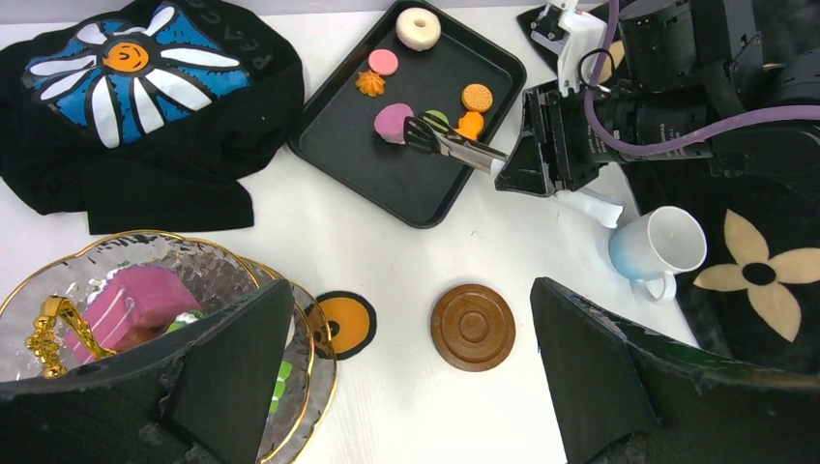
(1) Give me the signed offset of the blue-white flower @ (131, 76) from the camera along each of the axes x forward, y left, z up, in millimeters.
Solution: 449, 309, 170
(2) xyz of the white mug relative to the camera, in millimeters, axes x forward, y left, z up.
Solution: 568, -331, -17
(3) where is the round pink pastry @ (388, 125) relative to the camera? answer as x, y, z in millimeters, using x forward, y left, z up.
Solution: 564, 39, 146
